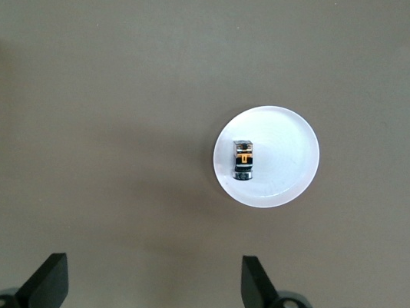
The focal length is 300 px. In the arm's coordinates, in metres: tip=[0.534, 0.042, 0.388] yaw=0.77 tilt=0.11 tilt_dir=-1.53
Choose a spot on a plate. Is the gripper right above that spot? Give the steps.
Plate: pixel (290, 139)
Spot straight below the gripper: (183, 146)
Error right in the picture ≈ 0.188 m
Error up in the picture ≈ 0.014 m
Picture right, in the arm's axes = (cos(yaw), sin(yaw)) = (cos(0.77), sin(0.77)) = (0.718, 0.696)
Picture up, in the arm's axes = (-sin(yaw), cos(yaw)) = (-0.696, 0.718)
Move = error right × picture right + error up × picture up = 0.188 × (0.718, 0.696) + 0.014 × (-0.696, 0.718) = (0.125, 0.141) m
Target = tip + move = (0.534, 0.042) + (0.125, 0.141) = (0.659, 0.183) m
Distance to move = √(0.125² + 0.141²) = 0.188 m
Lined up (within 0.02 m)? 0.188 ≥ 0.02, so no
